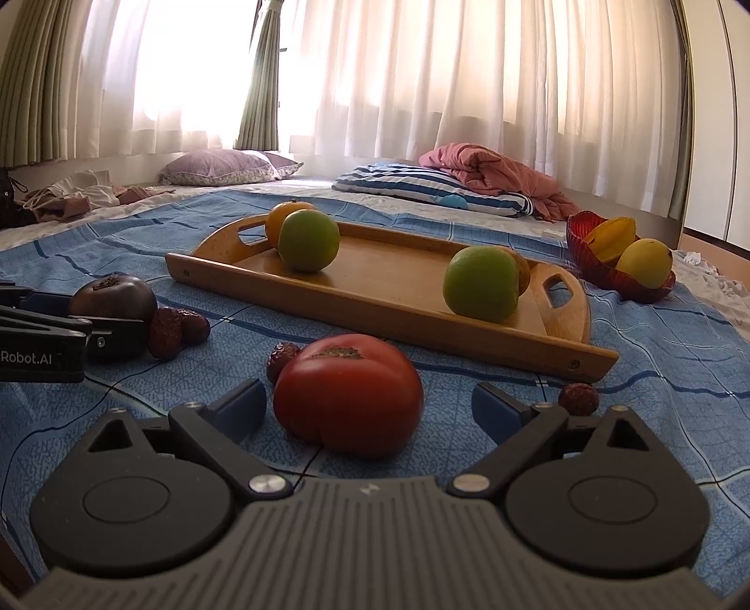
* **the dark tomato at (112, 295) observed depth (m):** 0.161
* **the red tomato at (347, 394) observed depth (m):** 0.116
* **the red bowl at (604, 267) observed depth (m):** 0.417
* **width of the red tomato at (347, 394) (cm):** 5.7
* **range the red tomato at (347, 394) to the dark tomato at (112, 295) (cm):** 15.2
